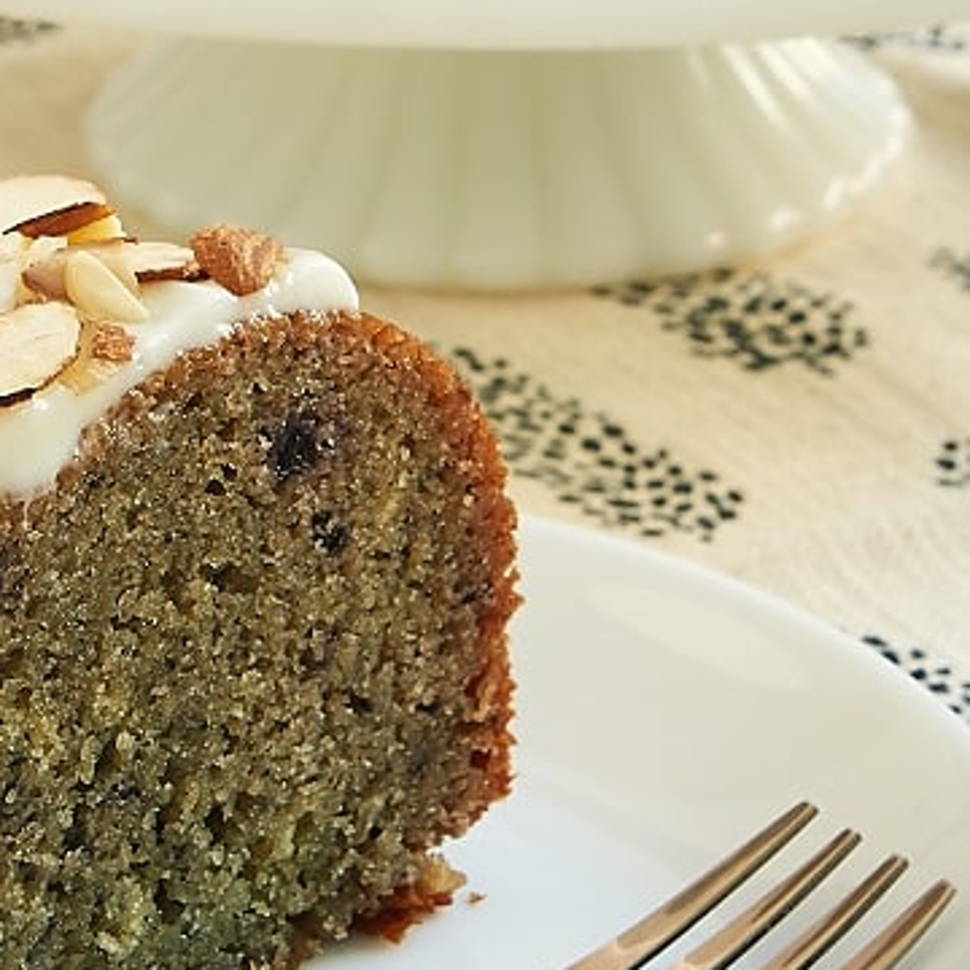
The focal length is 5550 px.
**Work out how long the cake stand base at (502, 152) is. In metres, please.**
close to 0.123 metres

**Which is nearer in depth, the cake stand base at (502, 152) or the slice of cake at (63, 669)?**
The slice of cake is closer to the camera.

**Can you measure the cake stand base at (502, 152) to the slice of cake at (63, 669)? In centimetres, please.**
29.1 centimetres

